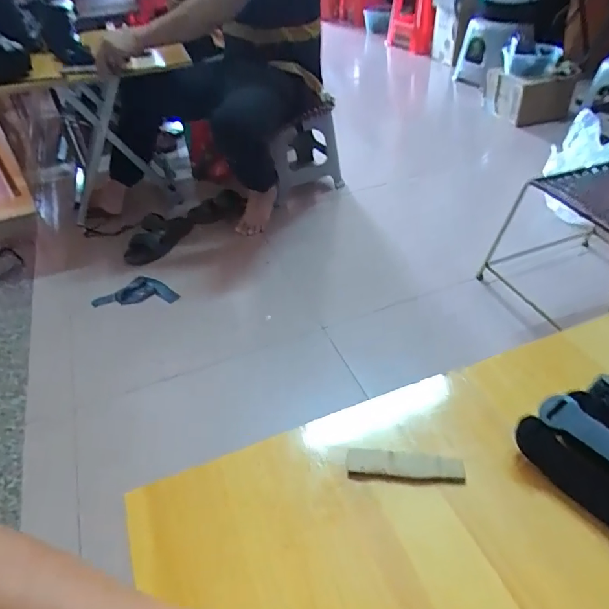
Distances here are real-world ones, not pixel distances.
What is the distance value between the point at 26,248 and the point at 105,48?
785 millimetres

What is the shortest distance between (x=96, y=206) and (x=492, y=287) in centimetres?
141.8

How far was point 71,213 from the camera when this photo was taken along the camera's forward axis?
1.712 metres

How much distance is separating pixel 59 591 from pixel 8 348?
3.888 ft

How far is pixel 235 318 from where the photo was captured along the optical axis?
1354 millimetres

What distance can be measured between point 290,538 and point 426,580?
0.095 m

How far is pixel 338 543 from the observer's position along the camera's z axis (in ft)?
1.072

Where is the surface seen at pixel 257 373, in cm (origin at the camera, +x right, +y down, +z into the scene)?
(-12.3, 18.0, 123.7)

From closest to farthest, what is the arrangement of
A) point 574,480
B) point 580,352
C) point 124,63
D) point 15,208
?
point 574,480, point 580,352, point 124,63, point 15,208

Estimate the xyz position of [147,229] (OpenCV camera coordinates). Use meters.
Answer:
(-0.521, -0.250, 1.570)

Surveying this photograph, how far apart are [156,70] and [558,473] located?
1498 millimetres

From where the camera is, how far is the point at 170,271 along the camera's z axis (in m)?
1.547

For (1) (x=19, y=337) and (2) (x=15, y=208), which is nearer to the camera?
(1) (x=19, y=337)

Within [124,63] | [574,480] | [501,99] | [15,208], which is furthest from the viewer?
[501,99]

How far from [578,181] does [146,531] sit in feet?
4.035

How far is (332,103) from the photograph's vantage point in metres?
1.589

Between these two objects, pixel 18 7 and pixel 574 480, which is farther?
pixel 18 7

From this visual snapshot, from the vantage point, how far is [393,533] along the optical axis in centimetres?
33.3

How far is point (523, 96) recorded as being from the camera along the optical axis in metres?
2.428

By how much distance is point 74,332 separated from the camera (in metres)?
1.306

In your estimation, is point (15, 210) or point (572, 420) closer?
point (572, 420)

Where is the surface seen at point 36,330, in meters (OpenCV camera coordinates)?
(-0.730, 0.072, 1.292)

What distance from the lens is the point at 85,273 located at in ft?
4.919
